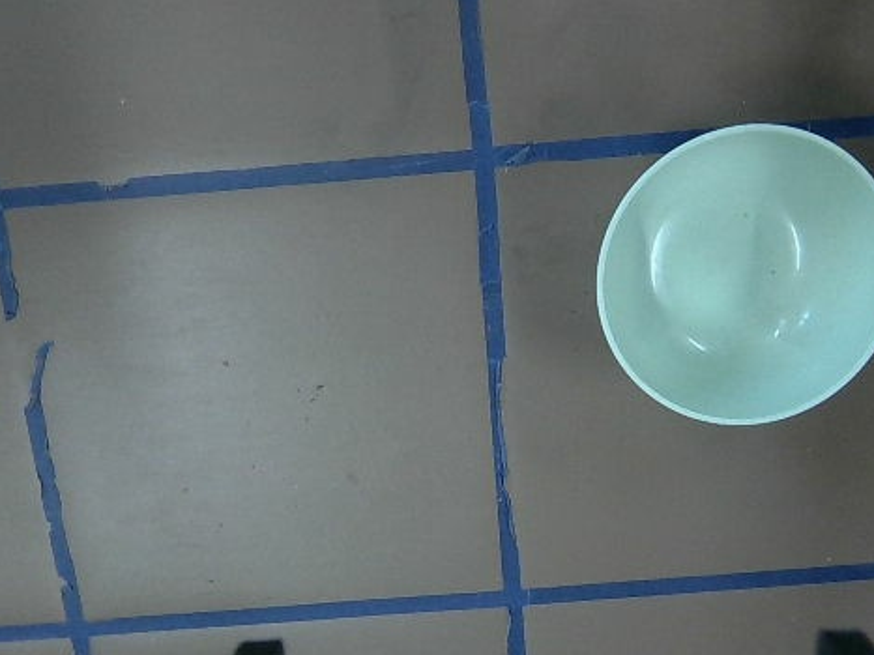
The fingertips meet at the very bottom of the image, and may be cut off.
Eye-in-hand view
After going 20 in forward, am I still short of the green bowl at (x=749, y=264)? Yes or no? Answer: no
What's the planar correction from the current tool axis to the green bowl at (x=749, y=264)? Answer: It's 0.122 m to the right and 0.065 m up in the gripper's frame.
